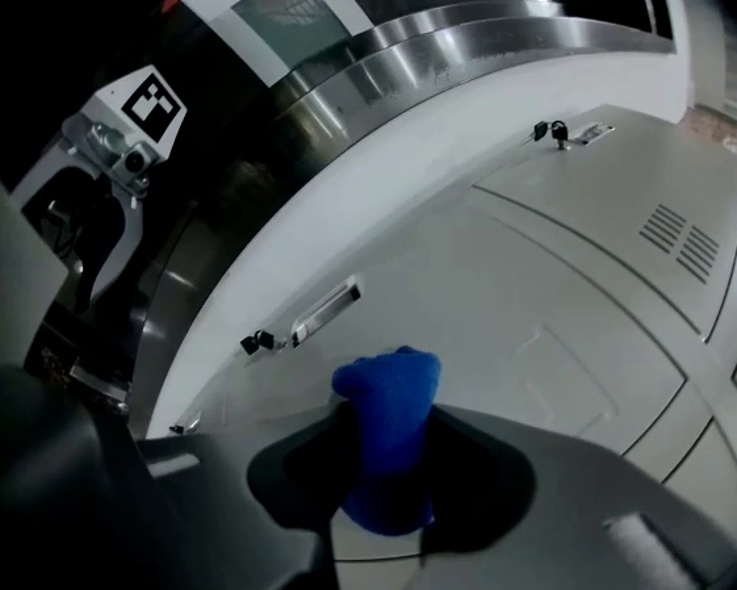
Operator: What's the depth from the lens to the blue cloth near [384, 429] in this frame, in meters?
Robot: around 0.071 m
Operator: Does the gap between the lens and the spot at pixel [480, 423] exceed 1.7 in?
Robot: yes
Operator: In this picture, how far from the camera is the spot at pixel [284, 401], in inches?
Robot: around 7.3 in
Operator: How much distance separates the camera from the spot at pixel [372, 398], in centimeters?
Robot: around 7.7 cm
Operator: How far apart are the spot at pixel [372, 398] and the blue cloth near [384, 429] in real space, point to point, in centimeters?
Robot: around 1.4 cm
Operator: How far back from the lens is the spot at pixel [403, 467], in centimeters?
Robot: around 6.6 cm
